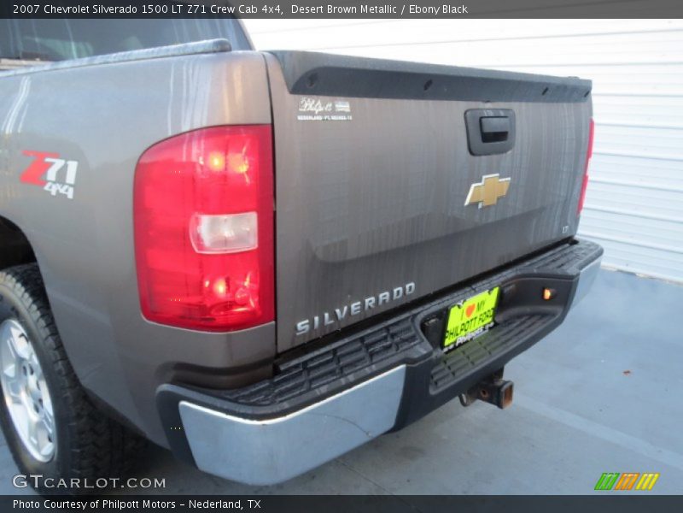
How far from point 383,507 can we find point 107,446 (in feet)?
3.55

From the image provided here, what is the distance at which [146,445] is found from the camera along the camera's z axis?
2.18 metres

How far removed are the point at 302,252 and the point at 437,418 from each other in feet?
5.35

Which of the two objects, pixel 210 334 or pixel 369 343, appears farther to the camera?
pixel 369 343

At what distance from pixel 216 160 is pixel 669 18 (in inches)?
176

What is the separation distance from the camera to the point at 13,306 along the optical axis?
198 cm

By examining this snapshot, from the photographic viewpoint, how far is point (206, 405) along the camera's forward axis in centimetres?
146

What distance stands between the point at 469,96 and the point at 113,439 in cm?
180

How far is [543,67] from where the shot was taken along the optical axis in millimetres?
5152

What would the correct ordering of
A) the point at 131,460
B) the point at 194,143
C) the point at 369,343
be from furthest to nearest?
the point at 131,460
the point at 369,343
the point at 194,143

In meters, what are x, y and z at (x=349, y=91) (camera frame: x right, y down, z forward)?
(0.02, -0.48, 1.62)

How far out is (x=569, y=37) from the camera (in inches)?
194

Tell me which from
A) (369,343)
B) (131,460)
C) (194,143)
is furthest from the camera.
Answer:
(131,460)

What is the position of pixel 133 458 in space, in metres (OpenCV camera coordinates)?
(-0.80, 0.78, 2.14)

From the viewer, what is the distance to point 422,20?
582cm

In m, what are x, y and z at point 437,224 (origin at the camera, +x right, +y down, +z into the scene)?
(0.34, -0.11, 1.98)

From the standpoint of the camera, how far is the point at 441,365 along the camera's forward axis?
2.06m

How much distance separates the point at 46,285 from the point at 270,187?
2.93 ft

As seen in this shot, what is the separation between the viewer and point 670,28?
4.39 metres

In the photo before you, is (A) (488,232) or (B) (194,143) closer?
(B) (194,143)

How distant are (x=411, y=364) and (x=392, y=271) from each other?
343 millimetres

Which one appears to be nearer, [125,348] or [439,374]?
[125,348]

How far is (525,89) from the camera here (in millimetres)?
2260
